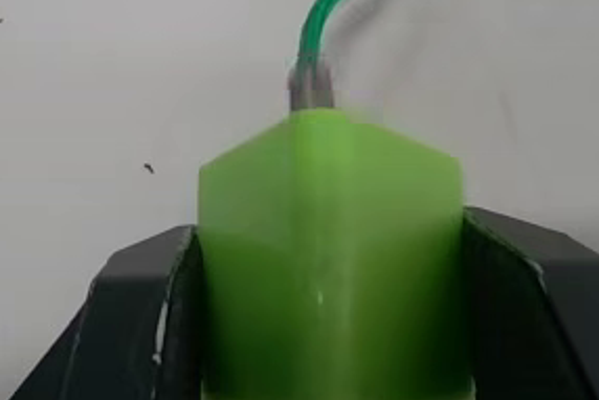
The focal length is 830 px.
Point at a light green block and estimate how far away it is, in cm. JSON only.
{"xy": [329, 216], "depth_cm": 8.1}
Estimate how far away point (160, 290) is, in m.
0.076
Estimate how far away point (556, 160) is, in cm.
10.3
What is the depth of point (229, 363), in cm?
8.6
